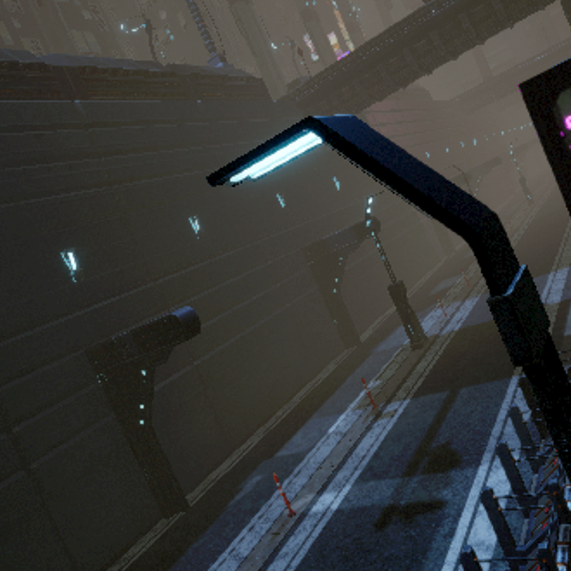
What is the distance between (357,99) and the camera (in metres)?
27.1

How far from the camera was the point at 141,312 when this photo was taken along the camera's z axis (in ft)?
53.2

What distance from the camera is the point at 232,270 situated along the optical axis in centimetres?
2015

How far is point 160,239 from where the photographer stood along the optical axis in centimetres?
1804

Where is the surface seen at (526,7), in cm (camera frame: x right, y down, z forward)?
(995, -1144, 2298)

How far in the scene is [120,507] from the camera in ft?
45.9

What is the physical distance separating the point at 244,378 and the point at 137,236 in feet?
19.8

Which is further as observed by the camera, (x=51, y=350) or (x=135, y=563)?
(x=51, y=350)

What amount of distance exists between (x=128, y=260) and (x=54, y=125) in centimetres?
436

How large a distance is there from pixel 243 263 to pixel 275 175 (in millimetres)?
5776

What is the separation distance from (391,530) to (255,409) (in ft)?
32.5

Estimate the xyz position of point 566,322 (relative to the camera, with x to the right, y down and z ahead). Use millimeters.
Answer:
(8090, 1071, 15961)

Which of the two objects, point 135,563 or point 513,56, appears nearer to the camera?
point 135,563

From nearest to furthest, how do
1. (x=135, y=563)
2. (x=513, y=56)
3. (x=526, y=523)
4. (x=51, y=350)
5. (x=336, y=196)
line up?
(x=526, y=523), (x=135, y=563), (x=51, y=350), (x=336, y=196), (x=513, y=56)

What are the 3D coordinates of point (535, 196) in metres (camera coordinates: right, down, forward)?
(23.83, -8.49, 52.98)

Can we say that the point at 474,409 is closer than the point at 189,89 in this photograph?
Yes

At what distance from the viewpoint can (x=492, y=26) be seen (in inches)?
935

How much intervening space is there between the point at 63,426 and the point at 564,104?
40.3 feet

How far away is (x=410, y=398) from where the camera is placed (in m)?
15.4

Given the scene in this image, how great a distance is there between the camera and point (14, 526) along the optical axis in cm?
1189

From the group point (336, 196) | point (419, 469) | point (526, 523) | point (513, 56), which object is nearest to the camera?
point (526, 523)

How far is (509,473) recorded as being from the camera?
27.3ft

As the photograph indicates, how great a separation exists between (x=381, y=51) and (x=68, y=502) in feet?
72.8
